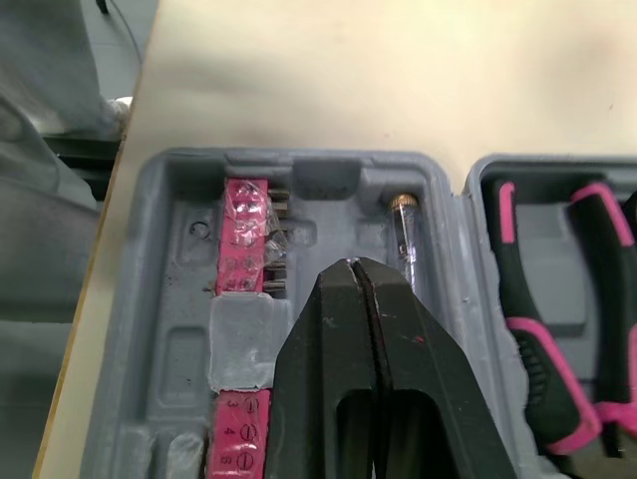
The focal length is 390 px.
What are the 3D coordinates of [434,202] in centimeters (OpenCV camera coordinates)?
(4.4, -1.4, 14.7)

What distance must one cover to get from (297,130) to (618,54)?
18.2cm

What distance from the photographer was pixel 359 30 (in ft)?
0.69

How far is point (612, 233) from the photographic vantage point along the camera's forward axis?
0.479 feet

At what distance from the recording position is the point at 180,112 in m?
0.18

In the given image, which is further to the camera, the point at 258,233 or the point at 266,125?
the point at 266,125

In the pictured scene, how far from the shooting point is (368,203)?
0.16 metres

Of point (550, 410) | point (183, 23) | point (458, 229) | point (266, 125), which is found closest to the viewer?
point (550, 410)

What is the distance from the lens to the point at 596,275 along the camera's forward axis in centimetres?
14.7

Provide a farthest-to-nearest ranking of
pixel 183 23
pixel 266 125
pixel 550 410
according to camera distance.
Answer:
pixel 183 23, pixel 266 125, pixel 550 410

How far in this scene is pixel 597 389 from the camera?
12.8 centimetres

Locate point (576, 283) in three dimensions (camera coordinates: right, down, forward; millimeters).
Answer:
(98, 17, 145)

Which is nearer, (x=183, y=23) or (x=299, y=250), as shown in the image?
(x=299, y=250)

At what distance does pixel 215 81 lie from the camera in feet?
0.63

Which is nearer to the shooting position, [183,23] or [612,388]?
[612,388]

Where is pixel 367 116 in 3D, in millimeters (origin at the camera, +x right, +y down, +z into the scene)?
(23, -59, 185)

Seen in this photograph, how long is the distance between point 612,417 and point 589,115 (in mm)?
143

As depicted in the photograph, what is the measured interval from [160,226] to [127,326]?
0.133 feet

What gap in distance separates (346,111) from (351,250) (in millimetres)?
75

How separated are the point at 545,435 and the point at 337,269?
3.56 inches

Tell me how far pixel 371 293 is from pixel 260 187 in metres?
0.09

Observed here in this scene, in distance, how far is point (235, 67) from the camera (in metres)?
0.20

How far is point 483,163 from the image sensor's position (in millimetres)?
156
